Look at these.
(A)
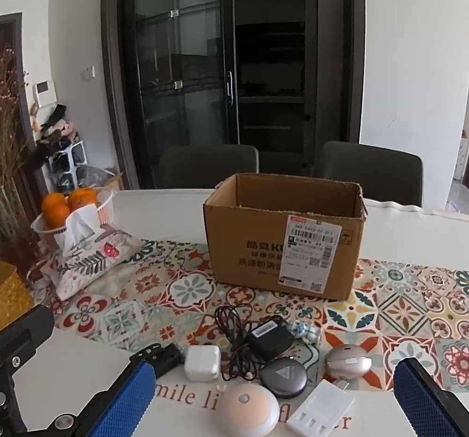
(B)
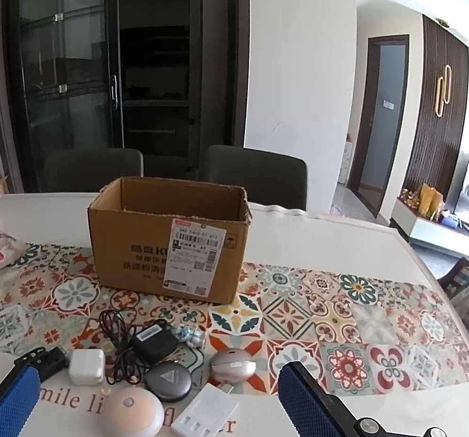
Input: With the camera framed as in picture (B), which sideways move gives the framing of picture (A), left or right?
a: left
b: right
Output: a: left
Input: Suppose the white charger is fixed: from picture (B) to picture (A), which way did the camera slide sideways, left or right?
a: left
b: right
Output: a: left
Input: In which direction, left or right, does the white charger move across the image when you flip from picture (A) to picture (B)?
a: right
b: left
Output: b: left
